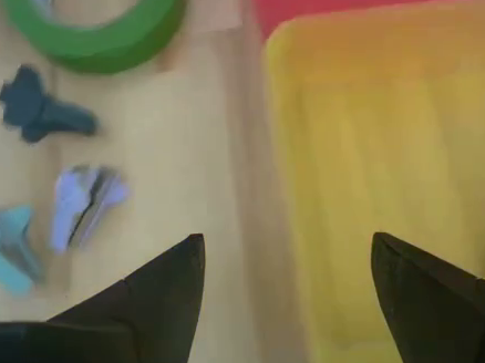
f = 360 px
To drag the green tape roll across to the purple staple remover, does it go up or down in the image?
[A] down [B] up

[A]

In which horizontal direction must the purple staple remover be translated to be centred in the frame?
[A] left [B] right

[B]

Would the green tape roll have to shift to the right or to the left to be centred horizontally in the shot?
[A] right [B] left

[A]

